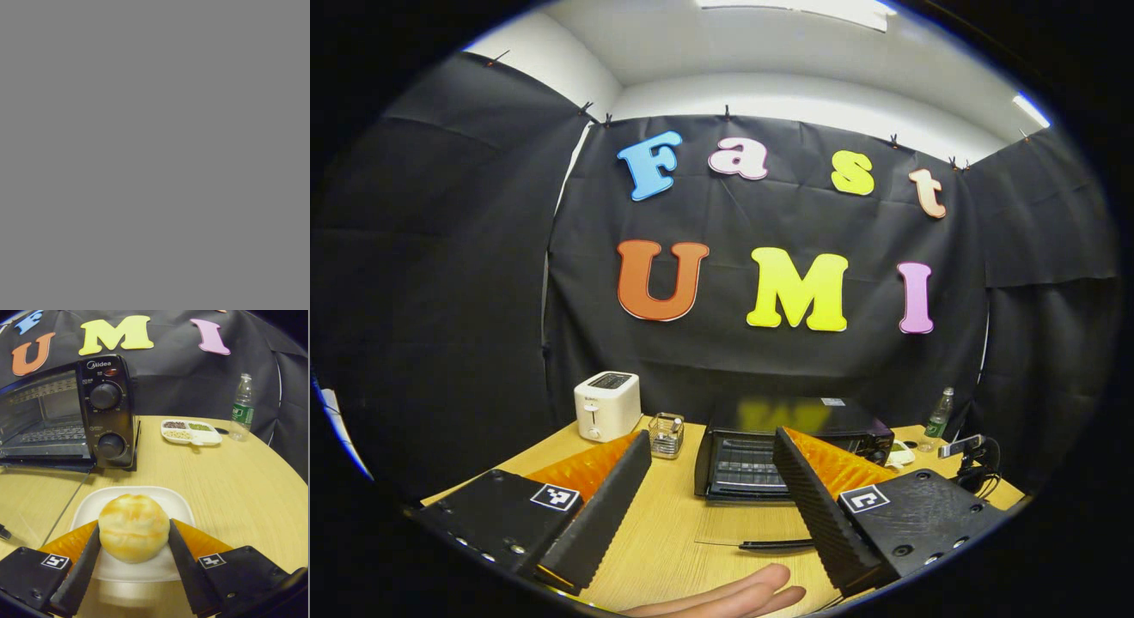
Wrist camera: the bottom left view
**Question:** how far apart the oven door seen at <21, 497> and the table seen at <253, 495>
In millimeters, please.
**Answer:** 399 millimeters

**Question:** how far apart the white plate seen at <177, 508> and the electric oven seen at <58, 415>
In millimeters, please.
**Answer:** 405 millimeters

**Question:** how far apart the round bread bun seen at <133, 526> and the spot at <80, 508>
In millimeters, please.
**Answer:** 97 millimeters

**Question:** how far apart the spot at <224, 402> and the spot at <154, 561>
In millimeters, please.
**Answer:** 748 millimeters

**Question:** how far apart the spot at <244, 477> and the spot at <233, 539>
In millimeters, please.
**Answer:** 146 millimeters

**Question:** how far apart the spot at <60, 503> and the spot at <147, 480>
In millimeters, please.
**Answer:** 144 millimeters

